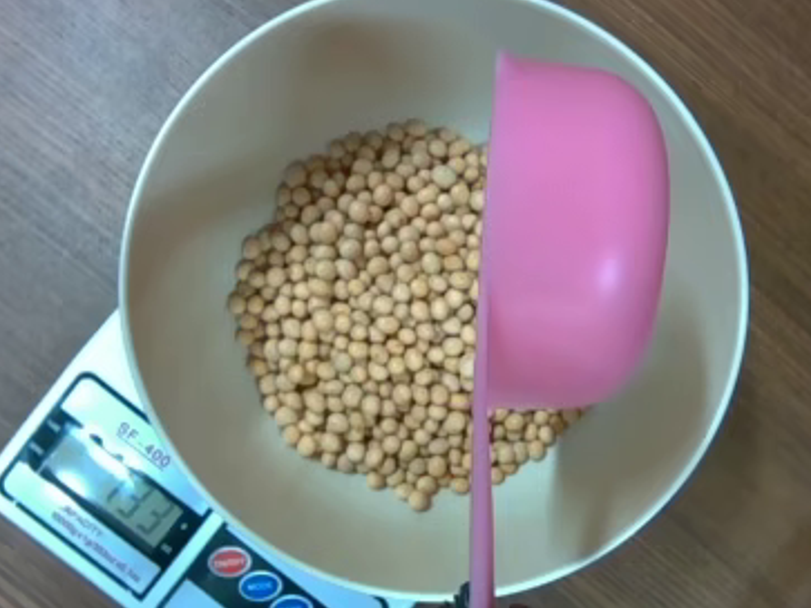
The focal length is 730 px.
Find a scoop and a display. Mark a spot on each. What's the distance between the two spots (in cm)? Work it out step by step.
Scoop: at (608, 231), depth ≈ 11.6 cm
Display: at (81, 466), depth ≈ 26.1 cm
Offset in the image plane ≈ 17.5 cm
Depth offset = 26.1 − 11.6 = 14.5 cm
Distance = √(offset in the image plane² + depth offset²) = √(17.5² + 14.5²) = 22.7 cm
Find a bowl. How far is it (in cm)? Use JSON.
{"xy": [369, 59], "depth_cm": 22.0}
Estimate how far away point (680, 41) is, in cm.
31.5
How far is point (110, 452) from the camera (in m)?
0.261
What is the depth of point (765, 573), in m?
0.302
